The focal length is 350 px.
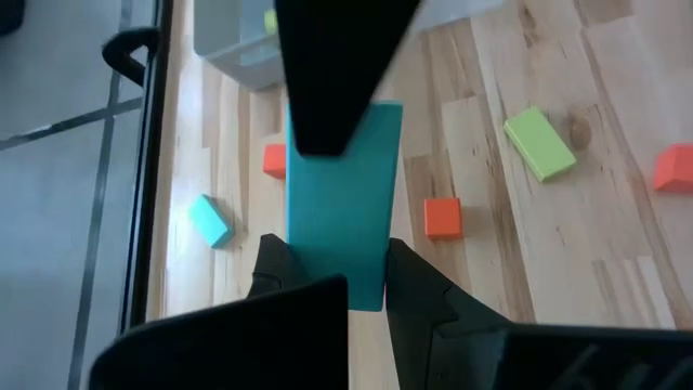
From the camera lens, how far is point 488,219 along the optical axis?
1.006 feet

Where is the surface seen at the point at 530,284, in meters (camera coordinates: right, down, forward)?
(0.147, 0.070, 0.283)

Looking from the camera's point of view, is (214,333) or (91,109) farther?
(91,109)

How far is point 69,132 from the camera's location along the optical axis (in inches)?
80.94

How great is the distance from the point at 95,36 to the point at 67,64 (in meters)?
0.264

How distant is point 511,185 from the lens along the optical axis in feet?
1.009

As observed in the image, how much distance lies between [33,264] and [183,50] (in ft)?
6.717

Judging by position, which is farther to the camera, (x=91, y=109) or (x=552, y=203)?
(x=91, y=109)

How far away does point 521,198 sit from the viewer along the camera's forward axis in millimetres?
302

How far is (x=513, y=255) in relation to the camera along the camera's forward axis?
0.960 feet

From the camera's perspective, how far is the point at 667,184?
256 millimetres

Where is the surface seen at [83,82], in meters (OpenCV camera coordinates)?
(-1.634, -0.711, 2.139)

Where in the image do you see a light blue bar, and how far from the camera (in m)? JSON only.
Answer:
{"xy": [341, 206], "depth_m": 0.092}

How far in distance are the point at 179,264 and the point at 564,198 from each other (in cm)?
40.4

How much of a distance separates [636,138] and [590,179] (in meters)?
0.049

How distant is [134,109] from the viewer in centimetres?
190.1

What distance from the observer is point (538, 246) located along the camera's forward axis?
11.33 inches

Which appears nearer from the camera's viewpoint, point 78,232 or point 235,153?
point 235,153
